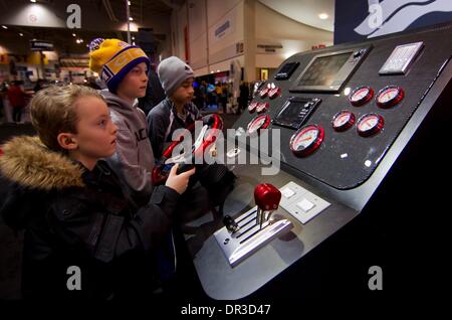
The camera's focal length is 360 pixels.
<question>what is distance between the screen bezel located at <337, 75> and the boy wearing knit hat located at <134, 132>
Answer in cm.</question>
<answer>85 centimetres.</answer>
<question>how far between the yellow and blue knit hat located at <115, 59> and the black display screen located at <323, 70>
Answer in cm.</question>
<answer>87 centimetres.</answer>
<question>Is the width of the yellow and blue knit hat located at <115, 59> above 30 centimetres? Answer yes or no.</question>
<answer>No.</answer>
